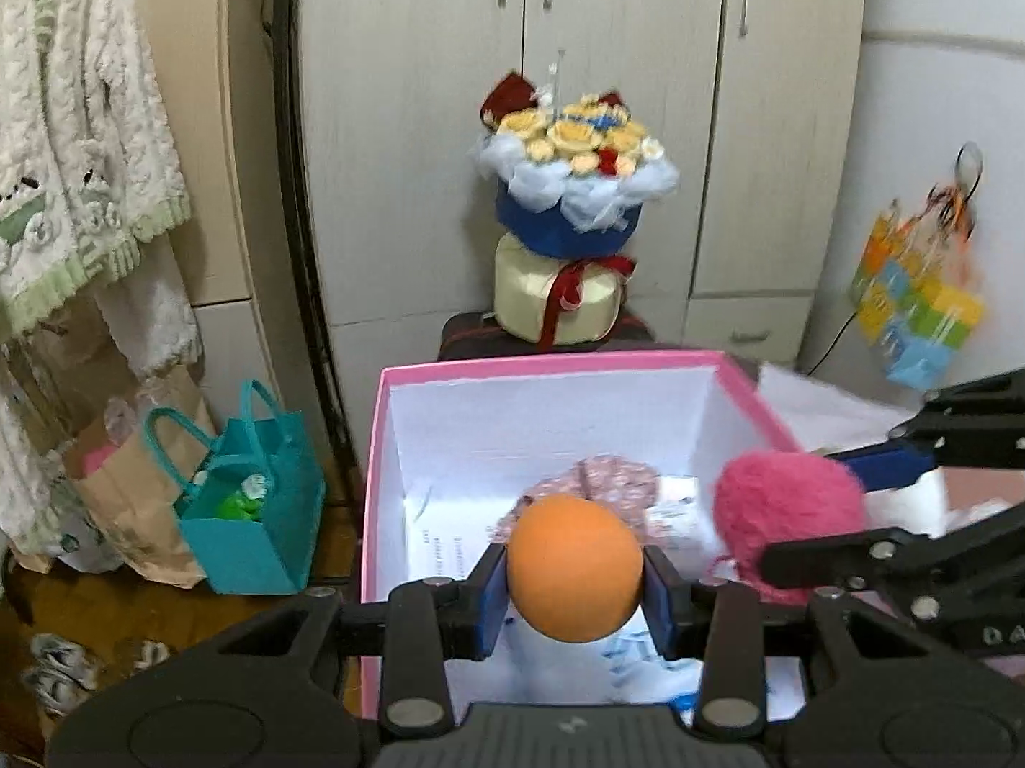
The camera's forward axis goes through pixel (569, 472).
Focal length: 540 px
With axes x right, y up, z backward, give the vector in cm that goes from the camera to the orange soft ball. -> (0.1, -3.1, -12.9)
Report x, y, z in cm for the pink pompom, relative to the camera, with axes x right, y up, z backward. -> (6.8, -2.2, -17.4)
